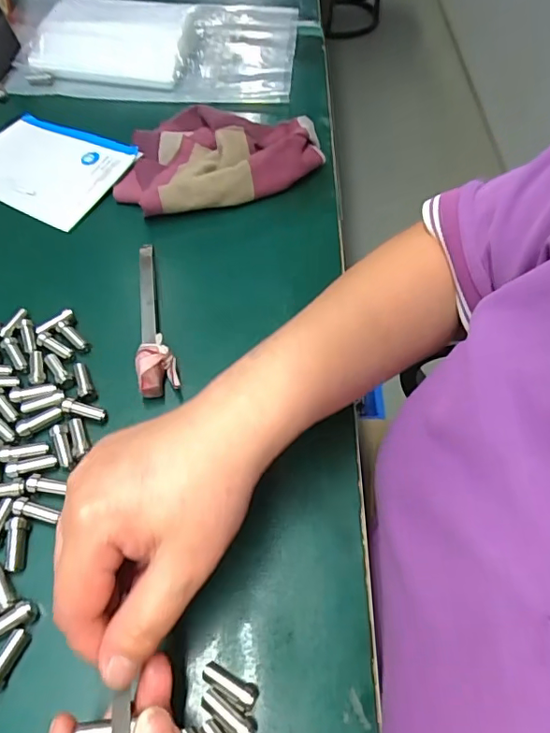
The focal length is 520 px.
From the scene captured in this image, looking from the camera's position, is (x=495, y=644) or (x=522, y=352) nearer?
(x=495, y=644)

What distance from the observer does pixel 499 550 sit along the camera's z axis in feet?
0.676

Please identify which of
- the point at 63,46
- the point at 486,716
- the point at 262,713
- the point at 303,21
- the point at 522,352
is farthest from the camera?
the point at 303,21

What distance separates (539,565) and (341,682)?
0.117 metres

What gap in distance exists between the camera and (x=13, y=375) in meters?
0.336

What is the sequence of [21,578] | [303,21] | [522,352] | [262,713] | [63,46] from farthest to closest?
[303,21] → [63,46] → [21,578] → [262,713] → [522,352]

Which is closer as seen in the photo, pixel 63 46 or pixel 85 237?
pixel 85 237

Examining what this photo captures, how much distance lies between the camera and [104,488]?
8.24 inches

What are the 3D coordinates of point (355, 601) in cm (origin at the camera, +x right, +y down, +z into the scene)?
(4.1, 12.0, 27.0)

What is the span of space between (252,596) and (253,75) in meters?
0.517

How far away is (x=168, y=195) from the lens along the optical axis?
0.413 m

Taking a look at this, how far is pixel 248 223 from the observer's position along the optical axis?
16.71 inches

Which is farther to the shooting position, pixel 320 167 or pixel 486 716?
pixel 320 167

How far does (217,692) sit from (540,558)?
0.154m

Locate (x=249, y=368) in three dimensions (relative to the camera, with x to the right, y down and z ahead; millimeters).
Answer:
(-12, 1, 249)

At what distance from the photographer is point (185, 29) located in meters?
0.536

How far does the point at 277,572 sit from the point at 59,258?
30.5 centimetres

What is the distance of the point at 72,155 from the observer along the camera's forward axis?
465 mm

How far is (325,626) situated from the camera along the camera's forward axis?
0.263 metres

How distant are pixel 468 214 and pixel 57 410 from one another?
0.269 meters

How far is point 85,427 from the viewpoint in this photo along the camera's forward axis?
316mm

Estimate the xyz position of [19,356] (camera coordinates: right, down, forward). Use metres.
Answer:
(-0.168, -0.006, 0.341)

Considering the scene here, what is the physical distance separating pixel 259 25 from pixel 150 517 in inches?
23.75
